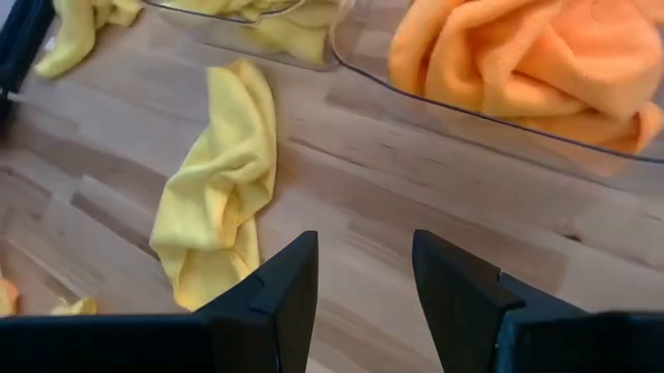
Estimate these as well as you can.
| est. distance the orange basket at (x=488, y=131) to the mid-table towel at (x=217, y=197) | 0.254 m |
| direct distance the spot at pixel (x=75, y=206)–the spot at pixel (x=408, y=38) | 0.460 m |
| range to the orange basket at (x=488, y=131) | 0.280 m |
| dist the spot at pixel (x=352, y=15) to the spot at pixel (x=430, y=156) | 0.178 m |
| the mid-table towel at (x=217, y=197) distance from viewpoint | 0.328 m |
| lens-to-spot at pixel (x=467, y=57) distance | 0.220 m |
| straight-line distance the spot at pixel (x=291, y=41) to the spot at pixel (x=467, y=57) | 0.194 m |
| depth of the spot at pixel (x=75, y=206) | 0.436 m |
